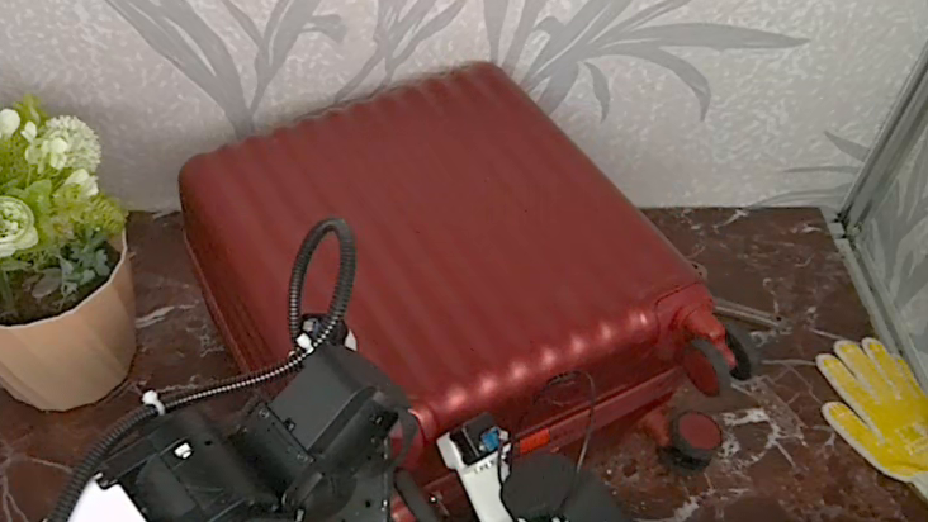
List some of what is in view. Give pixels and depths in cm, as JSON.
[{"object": "beige slotted plastic scoop", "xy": [743, 273], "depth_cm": 117.8}, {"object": "green white artificial flowers", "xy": [42, 227], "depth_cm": 86.2}]
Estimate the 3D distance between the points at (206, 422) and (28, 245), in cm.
41.9
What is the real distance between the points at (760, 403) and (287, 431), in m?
0.716
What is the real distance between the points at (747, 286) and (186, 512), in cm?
90.1
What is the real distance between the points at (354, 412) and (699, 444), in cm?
56.0
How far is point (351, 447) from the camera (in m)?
0.540
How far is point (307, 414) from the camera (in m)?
0.528
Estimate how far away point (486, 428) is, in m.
0.727
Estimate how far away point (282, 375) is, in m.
0.542
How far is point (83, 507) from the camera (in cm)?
47.0
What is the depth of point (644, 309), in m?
0.829
